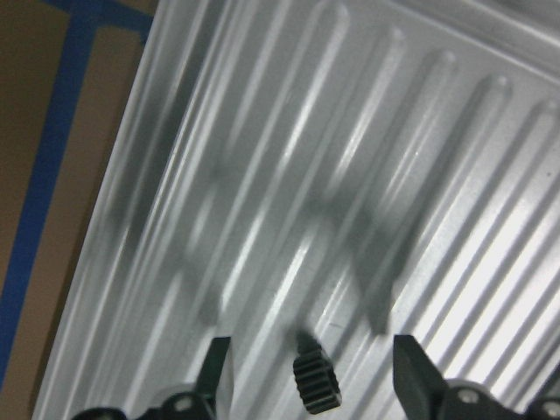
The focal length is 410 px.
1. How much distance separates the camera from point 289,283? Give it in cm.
15.8 cm
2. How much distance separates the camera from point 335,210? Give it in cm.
14.9 cm
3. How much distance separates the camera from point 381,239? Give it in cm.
15.1 cm
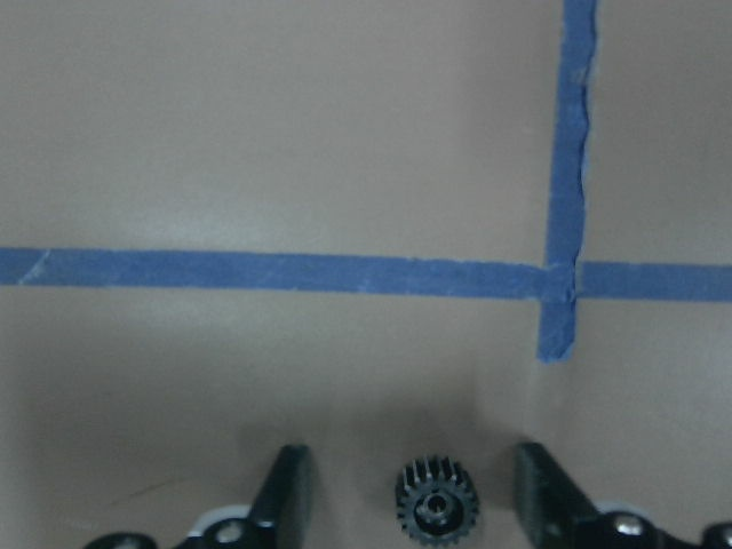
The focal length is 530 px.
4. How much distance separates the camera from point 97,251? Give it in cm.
14.1 cm
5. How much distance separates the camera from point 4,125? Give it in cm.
13.7 cm
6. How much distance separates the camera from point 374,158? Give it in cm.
13.9 cm
